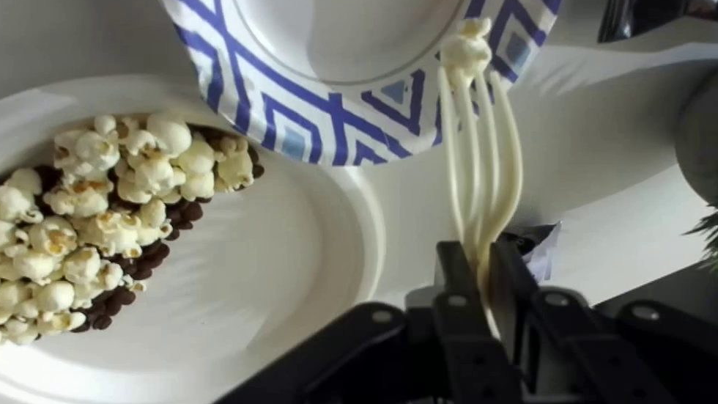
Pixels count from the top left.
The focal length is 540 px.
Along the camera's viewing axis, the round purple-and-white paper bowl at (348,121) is 9.0 in out.
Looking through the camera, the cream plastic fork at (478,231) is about 6.7 in away.
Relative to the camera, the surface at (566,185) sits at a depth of 13.1 in.
